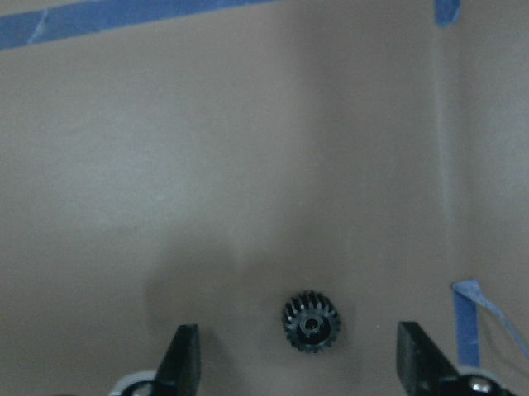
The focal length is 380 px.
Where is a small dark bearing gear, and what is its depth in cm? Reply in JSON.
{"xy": [311, 319], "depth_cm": 15.4}
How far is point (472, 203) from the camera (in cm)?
15.5
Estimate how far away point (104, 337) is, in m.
0.150
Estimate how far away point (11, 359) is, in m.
0.148
